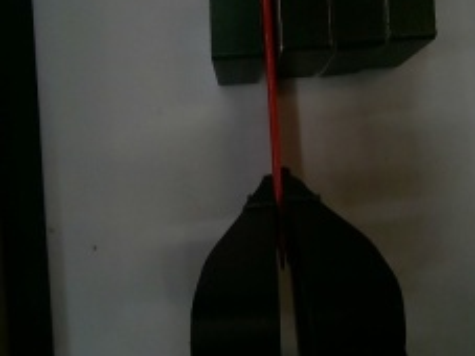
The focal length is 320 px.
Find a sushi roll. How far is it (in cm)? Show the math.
Position in the image: (323, 5)
Endpoints: (278, 6), (328, 3)
Span in the image = sqrt((328 - 278)^2 + (6 - 3)^2) = 50 px
Actual span ≈ 1.8 cm
Distance = focal length * actual span / span in the image = 320 * 1.8 / 50 = 11.5 cm
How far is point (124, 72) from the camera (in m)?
0.14
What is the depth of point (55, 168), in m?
0.14
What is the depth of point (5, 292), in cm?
14.0
